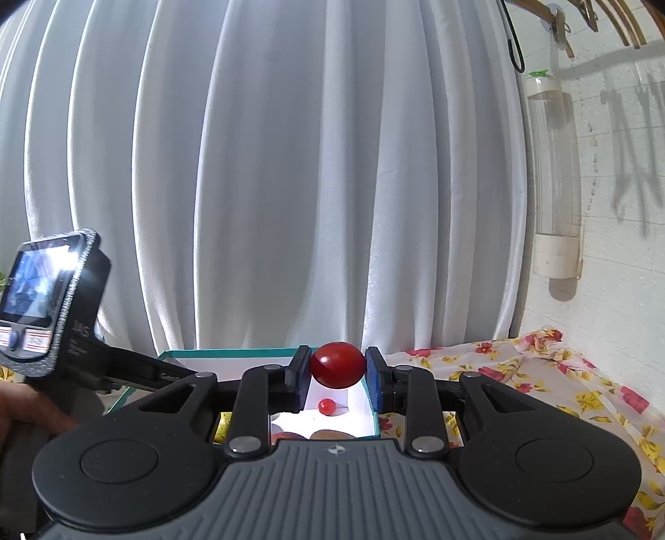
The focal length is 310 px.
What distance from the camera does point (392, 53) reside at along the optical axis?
1.616ft

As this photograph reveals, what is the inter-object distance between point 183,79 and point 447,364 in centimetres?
75.9

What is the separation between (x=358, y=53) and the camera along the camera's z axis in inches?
19.57

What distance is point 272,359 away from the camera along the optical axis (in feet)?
1.402

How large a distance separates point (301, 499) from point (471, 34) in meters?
0.820

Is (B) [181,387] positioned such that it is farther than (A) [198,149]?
No

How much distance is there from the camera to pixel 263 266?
1.873 feet

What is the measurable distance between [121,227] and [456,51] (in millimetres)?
792

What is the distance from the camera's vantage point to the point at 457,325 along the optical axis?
25.74 inches

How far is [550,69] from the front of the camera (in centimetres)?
41.5

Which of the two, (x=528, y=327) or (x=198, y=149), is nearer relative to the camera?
(x=198, y=149)

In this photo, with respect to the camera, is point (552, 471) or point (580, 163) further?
point (580, 163)

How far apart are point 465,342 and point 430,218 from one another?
1.023 feet

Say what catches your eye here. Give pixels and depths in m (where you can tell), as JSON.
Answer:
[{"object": "cherry tomato", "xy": [338, 364], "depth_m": 0.127}, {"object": "clear tube", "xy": [555, 175]}, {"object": "table", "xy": [540, 374], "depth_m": 0.483}, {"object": "box", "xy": [208, 354], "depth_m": 0.419}]

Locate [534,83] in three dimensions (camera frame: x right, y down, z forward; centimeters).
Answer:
(38.0, -37.7, 41.3)

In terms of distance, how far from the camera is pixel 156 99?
0.428 meters

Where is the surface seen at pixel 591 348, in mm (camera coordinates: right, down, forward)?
(492, 133, 438)

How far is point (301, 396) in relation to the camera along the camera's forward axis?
9.9 cm
